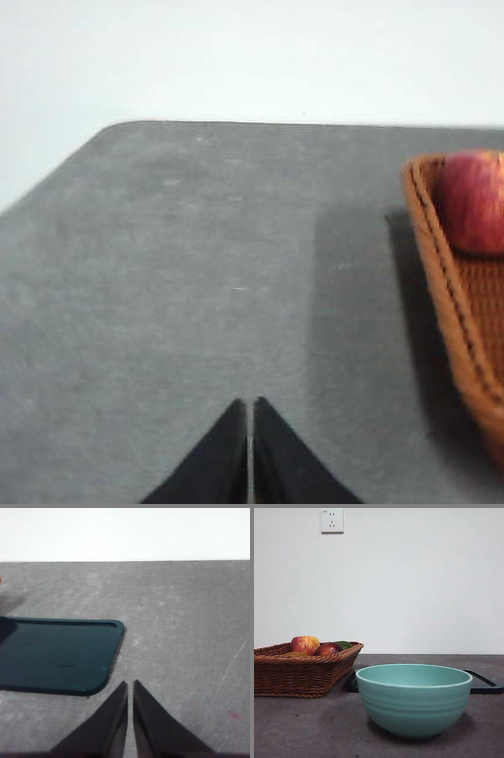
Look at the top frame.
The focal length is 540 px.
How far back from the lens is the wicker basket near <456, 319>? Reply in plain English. Around 25 centimeters.
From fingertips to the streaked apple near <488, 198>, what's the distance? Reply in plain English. The streaked apple near <488, 198> is 29 centimeters away.
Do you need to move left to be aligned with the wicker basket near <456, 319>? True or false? False.
